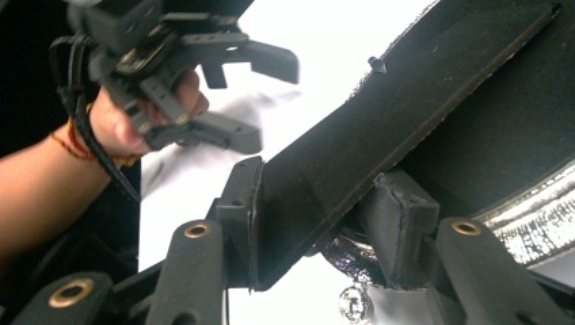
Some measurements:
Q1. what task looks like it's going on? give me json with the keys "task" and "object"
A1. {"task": "handling or opening a flap with hand-held grippers", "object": "black item with sparkly silver parts"}

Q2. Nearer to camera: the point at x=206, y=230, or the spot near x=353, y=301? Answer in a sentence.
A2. Pretty sure it's the point at x=206, y=230.

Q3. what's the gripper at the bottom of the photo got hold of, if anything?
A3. it's holding a flat black strip or flap between its two jaws.

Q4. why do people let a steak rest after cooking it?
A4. resting helps the meat hold on to its juices so less runs out when you cut it.

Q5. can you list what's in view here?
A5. there's a black gripper in front, a second gripper held by a person's hand with an orange bracelet, a black item with sparkly silver parts, a small shiny clear or silver ball, and a white surface.

